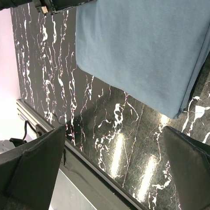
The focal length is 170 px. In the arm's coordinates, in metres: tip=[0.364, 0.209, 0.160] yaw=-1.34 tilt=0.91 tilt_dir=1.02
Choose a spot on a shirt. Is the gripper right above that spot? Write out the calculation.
Shirt: at (149, 48)
Going straight down, the gripper lands at: (172, 102)
Gap right in the picture ~ -0.040 m
Gap up in the picture ~ 0.071 m
Picture right, in the arm's axes = (cos(yaw), sin(yaw)) = (cos(-1.34), sin(-1.34)) = (0.229, -0.973)
Picture up, in the arm's axes = (-sin(yaw), cos(yaw)) = (0.973, 0.229)
Move = gap right * picture right + gap up * picture up = -0.040 * (0.229, -0.973) + 0.071 * (0.973, 0.229) = (0.060, 0.055) m
New position = tip + move = (0.364, 0.209) + (0.060, 0.055) = (0.424, 0.264) m
Distance to move = sqrt(0.060**2 + 0.055**2) = 0.081 m
Lined up (within 0.02 m)? 0.081 >= 0.02, so no
